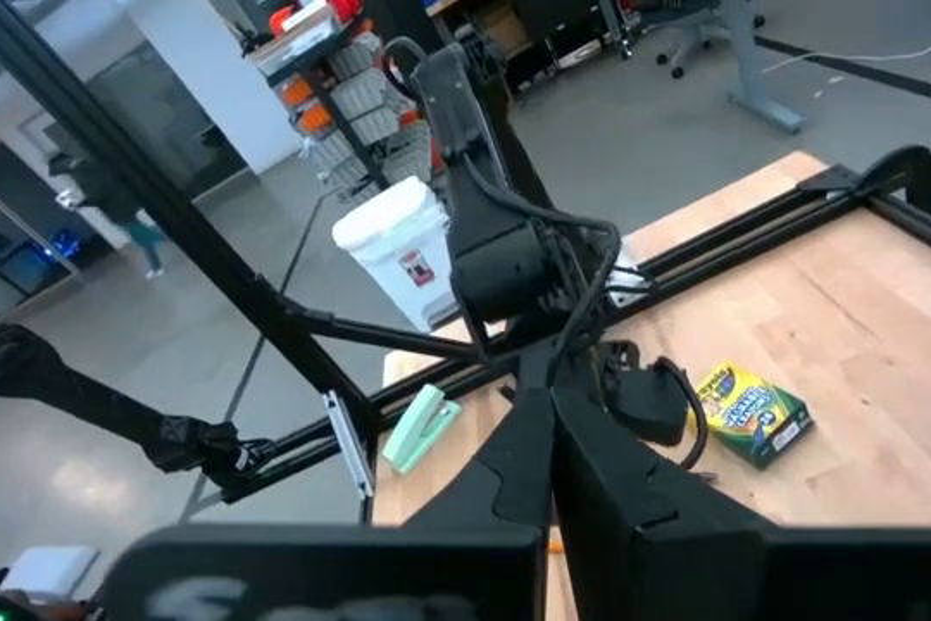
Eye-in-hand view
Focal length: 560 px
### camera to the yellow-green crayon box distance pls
Approximately 0.526 meters.

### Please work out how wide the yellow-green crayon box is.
Just about 0.101 meters.

